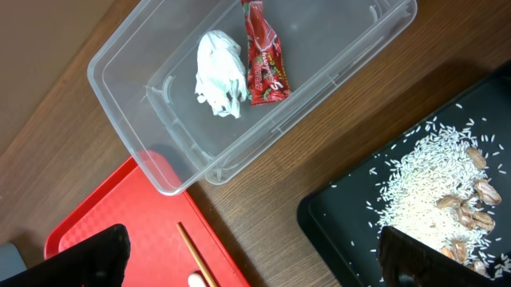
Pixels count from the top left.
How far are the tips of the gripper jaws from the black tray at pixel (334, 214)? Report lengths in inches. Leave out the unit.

9.3

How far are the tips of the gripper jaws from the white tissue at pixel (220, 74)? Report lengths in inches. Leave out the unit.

10.1

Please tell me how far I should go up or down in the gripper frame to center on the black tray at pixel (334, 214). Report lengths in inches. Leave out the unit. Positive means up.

-5.2

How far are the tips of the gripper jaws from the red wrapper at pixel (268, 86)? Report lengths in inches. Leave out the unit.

9.4

